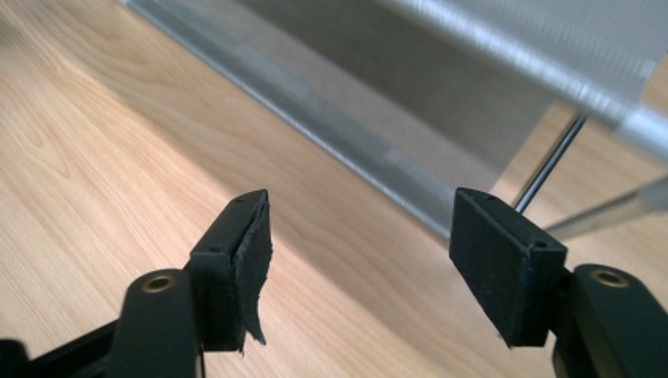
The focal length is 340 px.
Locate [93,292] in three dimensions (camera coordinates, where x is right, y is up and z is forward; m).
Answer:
(-0.195, -0.083, 0.277)

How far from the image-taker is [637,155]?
0.299m

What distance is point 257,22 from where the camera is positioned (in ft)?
1.192

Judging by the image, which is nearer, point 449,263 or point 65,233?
point 449,263

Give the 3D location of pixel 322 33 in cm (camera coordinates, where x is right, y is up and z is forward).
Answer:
(-1.1, 16.2, 35.4)

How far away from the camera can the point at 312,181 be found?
302mm

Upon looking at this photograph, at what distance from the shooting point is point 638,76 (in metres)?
0.105

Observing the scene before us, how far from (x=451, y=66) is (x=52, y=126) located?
1.293 feet

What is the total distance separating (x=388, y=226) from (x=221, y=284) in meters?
0.228

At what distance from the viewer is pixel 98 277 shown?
0.920 feet

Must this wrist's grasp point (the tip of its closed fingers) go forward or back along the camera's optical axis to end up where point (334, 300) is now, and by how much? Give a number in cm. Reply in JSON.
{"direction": "forward", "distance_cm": 15.6}

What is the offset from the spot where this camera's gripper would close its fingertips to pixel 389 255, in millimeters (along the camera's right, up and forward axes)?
(38, -45, 166)

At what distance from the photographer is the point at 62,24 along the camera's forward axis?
0.376 m

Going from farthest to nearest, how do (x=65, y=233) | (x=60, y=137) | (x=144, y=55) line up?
(x=144, y=55) → (x=60, y=137) → (x=65, y=233)

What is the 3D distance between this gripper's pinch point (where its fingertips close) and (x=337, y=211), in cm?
18.0

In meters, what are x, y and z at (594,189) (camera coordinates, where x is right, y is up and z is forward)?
(0.224, 0.000, 0.289)

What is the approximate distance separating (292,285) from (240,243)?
208 millimetres

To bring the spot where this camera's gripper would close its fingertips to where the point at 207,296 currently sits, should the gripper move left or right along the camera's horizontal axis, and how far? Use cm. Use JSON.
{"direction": "left", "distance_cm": 3.5}

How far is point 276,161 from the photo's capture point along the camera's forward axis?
1.016ft

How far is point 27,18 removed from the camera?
1.250ft

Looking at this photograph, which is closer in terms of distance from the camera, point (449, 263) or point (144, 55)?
point (449, 263)

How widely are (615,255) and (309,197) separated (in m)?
0.251

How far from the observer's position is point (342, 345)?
0.842 ft

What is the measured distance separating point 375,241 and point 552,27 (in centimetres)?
19.9

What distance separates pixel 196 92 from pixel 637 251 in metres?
0.412

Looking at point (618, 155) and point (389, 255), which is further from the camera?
point (618, 155)

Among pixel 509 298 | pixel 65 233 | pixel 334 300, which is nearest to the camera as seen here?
pixel 509 298
